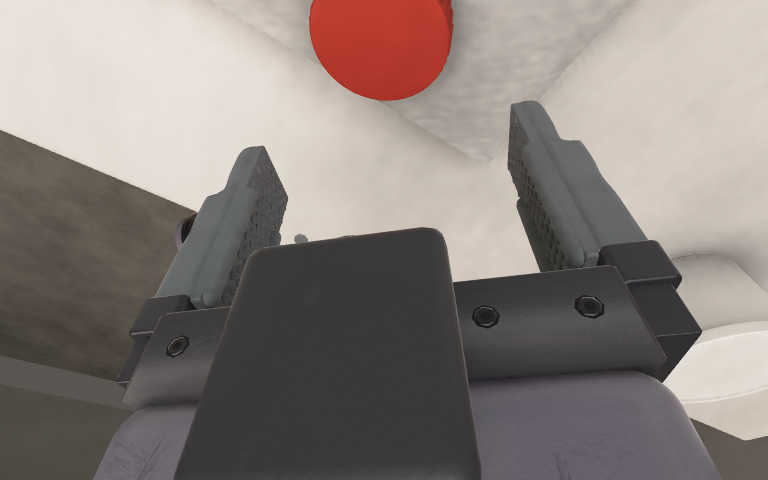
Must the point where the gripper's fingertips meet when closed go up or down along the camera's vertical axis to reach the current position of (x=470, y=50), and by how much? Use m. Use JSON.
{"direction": "up", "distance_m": 0.053}

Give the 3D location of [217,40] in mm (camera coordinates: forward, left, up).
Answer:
(201, 88, 105)

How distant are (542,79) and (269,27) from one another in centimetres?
13.6

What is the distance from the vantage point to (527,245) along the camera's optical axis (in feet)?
1.021

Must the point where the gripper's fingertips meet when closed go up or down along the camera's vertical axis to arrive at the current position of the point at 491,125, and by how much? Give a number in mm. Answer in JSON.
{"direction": "up", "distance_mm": 29}

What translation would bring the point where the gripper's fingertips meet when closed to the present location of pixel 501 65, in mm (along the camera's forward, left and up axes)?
(27, -55, 49)

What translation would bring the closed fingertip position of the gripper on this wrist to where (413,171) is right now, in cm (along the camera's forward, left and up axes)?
(10.5, -1.8, 1.2)

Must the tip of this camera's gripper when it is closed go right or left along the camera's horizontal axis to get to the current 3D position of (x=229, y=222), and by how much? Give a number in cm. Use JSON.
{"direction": "left", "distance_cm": 5.0}

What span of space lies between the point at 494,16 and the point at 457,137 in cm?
6.9

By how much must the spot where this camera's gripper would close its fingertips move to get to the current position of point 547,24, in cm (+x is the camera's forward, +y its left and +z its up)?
(1.3, -7.1, 6.1)

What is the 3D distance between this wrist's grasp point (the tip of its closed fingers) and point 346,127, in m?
0.093

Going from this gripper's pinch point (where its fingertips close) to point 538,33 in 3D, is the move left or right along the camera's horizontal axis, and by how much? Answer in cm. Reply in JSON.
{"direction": "right", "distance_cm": 6.8}

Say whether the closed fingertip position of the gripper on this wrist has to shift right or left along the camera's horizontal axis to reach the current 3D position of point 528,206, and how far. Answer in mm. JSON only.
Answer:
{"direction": "right", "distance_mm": 48}

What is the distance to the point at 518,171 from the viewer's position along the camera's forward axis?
138 mm

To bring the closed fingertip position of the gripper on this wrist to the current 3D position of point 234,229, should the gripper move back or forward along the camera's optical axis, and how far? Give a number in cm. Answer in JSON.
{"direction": "back", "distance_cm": 3.7}

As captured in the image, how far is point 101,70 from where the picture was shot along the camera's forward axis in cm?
21.2

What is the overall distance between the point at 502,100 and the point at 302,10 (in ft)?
0.349

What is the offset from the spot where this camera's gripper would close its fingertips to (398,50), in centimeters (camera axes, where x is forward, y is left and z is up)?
(0.8, -0.4, 4.7)

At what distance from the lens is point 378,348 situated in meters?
0.044

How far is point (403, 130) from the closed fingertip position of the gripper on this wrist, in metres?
0.090
